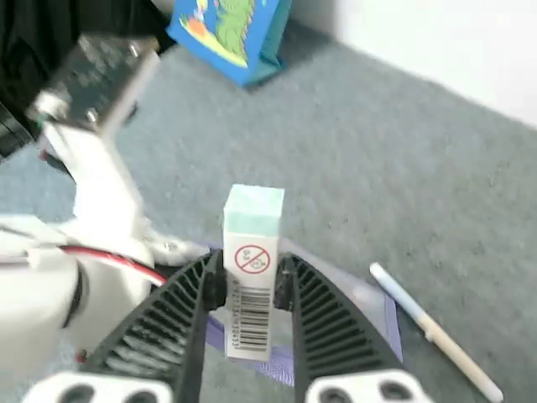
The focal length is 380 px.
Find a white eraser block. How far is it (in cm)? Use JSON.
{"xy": [251, 290], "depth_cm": 13.0}
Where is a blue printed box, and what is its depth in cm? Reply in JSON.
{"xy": [235, 34], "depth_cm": 54.7}
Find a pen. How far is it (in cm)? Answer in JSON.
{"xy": [432, 331], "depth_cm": 32.8}
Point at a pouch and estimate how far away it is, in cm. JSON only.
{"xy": [373, 301], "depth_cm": 35.3}
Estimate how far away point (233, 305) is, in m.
0.14
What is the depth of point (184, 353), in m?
0.09
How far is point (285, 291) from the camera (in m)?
0.12
